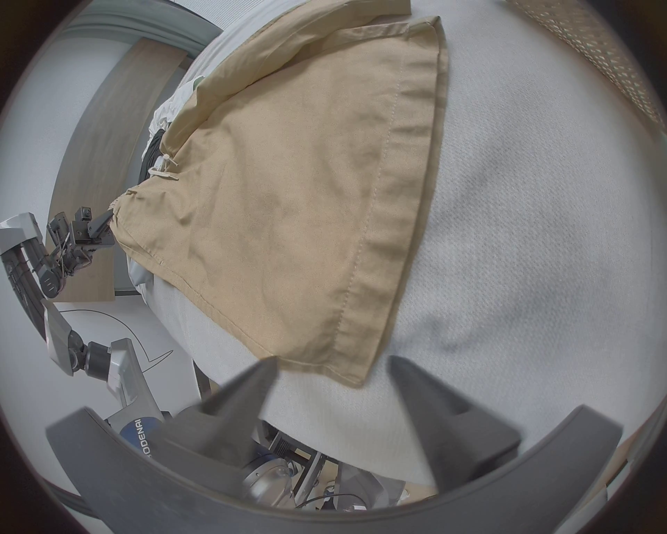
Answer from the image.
Of the surface at x=218, y=357 and the surface at x=452, y=316, which is a longer way from the camera?
surface at x=218, y=357
What's the camera's distance to the surface at x=280, y=181 (m)?
0.113
Estimate depth: the surface at x=461, y=310. I need it in m.
0.064
